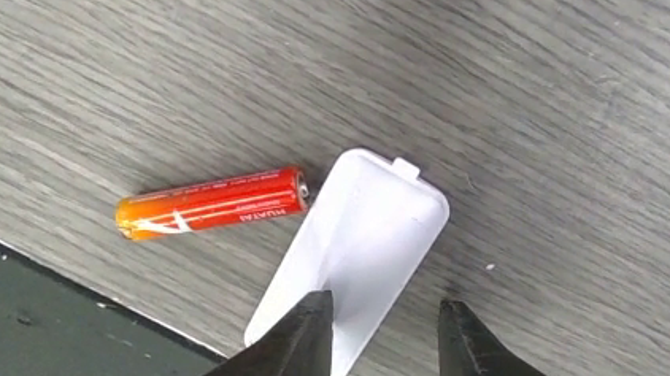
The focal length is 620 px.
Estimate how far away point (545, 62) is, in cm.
12.7
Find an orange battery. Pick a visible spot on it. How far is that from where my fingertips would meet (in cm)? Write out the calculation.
Where the fingertips would meet: at (383, 314), depth ≈ 14.9 cm
Orange battery: at (273, 192), depth ≈ 13.3 cm
Forward = object depth − fingertip depth = 13.3 − 14.9 = -1.6 cm
Right of the fingertips ≈ -2.3 cm
Down from the fingertips ≈ -2.8 cm
Straight-line distance = √(forward² + right² + down²) = √((-1.6)² + (-2.3)² + (-2.8)²) = 4.0 cm
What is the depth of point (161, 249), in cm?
15.1
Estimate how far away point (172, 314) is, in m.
0.16
